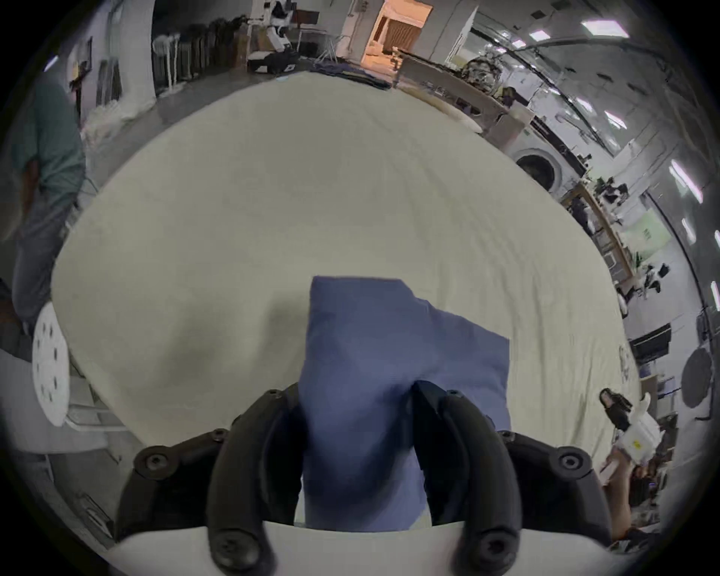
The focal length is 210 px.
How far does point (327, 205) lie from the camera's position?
0.262 meters

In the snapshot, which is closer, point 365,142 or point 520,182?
point 365,142

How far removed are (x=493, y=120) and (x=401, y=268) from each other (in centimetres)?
165.4

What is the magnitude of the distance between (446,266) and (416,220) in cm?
7.2

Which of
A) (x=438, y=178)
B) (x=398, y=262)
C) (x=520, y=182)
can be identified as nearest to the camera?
(x=398, y=262)

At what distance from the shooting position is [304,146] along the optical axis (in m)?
0.281

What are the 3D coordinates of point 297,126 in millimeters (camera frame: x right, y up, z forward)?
(-110, 281, 291)

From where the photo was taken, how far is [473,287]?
25.6cm

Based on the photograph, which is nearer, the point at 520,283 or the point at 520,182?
the point at 520,283

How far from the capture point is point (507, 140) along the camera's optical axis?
37.83 inches

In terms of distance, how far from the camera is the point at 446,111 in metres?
1.122

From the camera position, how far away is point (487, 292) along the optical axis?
0.861 ft

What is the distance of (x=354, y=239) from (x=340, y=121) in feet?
0.879

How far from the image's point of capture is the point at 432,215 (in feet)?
0.924

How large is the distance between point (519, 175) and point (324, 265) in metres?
0.858

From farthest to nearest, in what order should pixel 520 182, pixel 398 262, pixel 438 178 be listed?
1. pixel 520 182
2. pixel 438 178
3. pixel 398 262

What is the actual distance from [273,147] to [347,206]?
0.171 m

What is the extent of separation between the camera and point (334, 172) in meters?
0.277

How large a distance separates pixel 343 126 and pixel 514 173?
67.2 cm

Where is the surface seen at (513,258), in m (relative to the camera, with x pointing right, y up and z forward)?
(0.275, 0.055, 0.319)

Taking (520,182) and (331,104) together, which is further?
(520,182)

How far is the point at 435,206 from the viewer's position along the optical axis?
293mm

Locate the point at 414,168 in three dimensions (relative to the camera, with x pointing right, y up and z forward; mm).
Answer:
(93, 204, 319)
